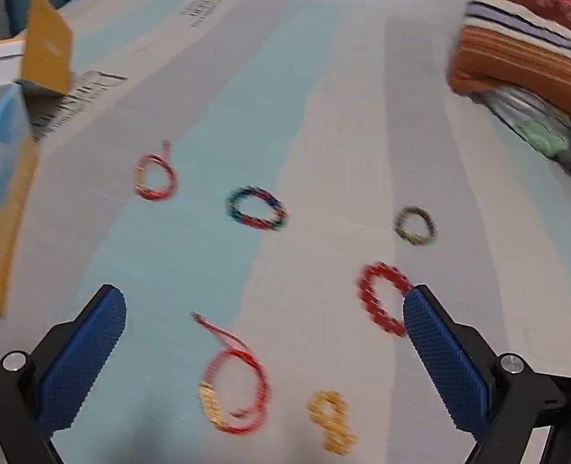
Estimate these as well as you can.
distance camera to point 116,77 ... 537 millimetres
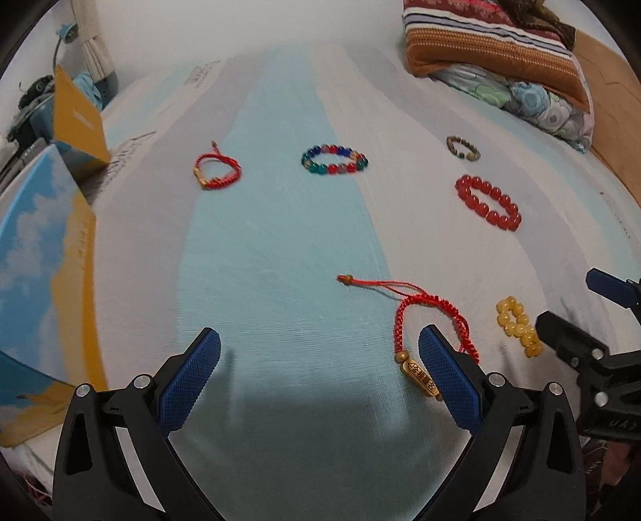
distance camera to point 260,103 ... 380 millimetres
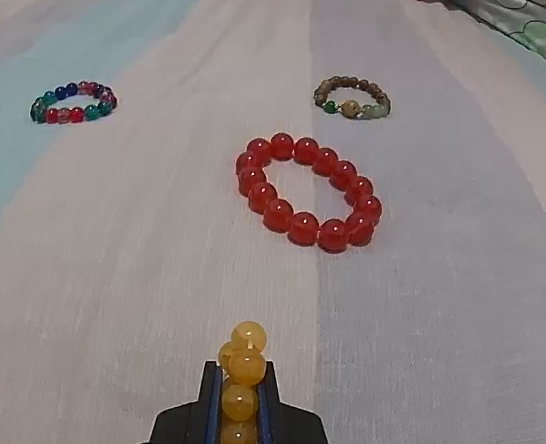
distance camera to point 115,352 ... 138 millimetres
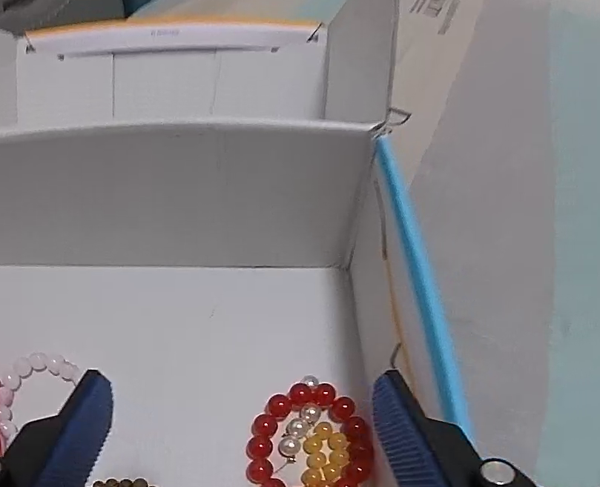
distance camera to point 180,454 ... 233 millimetres
